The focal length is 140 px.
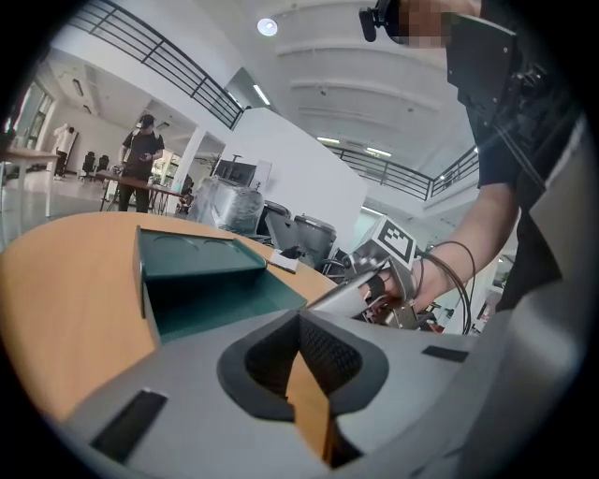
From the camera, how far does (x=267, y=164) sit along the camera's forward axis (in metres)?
2.685

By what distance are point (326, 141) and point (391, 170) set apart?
4.797 m

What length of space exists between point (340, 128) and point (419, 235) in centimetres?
622.7

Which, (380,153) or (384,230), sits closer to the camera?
(384,230)

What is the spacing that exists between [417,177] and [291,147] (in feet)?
13.560

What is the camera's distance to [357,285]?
6.21 inches

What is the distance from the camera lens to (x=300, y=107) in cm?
553.9

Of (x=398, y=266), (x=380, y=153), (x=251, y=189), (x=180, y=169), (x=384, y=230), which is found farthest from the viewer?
(x=380, y=153)

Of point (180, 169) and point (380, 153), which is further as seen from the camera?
point (380, 153)

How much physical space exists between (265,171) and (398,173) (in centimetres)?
412.5

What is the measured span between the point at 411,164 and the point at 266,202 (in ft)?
25.359

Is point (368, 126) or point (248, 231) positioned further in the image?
point (368, 126)

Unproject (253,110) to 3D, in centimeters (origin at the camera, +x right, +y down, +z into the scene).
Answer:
(-157.0, -417.9, 359.1)

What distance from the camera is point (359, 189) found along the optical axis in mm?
2563

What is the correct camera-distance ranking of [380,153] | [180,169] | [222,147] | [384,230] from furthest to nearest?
[380,153] → [222,147] → [180,169] → [384,230]

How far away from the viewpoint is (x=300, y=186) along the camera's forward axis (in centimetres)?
290.8

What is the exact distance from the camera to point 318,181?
9.182 ft

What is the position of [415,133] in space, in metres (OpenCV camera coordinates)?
(4.705, -4.294, 4.044)

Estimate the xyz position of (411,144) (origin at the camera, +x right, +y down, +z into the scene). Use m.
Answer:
(4.941, -4.158, 4.657)

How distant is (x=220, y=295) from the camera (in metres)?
0.273

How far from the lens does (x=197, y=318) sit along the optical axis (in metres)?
0.191

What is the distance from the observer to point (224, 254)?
31.1 centimetres

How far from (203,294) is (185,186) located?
6.942 meters
